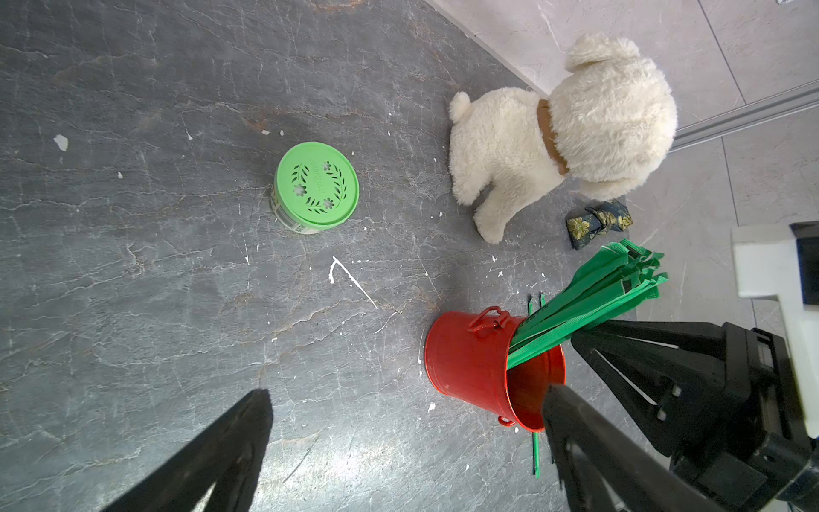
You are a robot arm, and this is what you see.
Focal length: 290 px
(1) Which way do you tap the white plush dog at (554, 141), right or left in this view, to close the gap between it and the green-lidded jar at (316, 186)?
Solution: left
(2) Suppose the white plush dog at (554, 141) and the green-lidded jar at (316, 186) swapped positions. From the camera's view, which side of the green-lidded jar at (316, 186) would the white plush dog at (554, 141) sit on, right or left?
Solution: left
